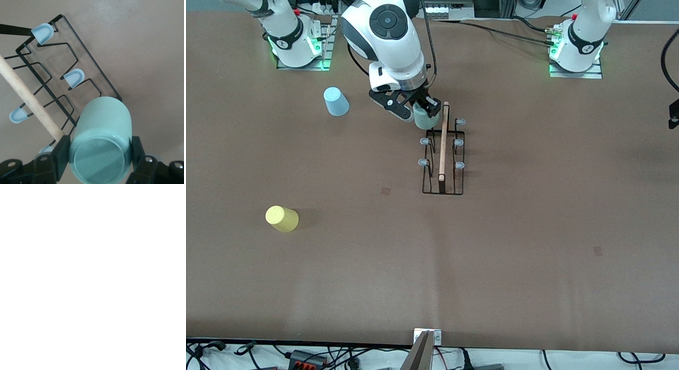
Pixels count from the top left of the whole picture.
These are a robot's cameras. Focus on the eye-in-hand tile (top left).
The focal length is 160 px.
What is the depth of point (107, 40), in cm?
33.8
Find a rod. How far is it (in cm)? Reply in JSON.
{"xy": [18, 85], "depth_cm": 17.0}
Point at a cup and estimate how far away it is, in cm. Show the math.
Pixel: (101, 142)
Edge pixels: (72, 139), (131, 141)
Size in the image = √((131 − 72)² + (141 − 139)²) = 59 px
Real size ≈ 5.0 cm
Distance from the camera = focal length × real size ÷ size in the image = 160 × 5.0 ÷ 59 = 13.6 cm
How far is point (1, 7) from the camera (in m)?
0.330
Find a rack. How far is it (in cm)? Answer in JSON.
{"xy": [86, 68], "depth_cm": 35.6}
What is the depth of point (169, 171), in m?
0.104
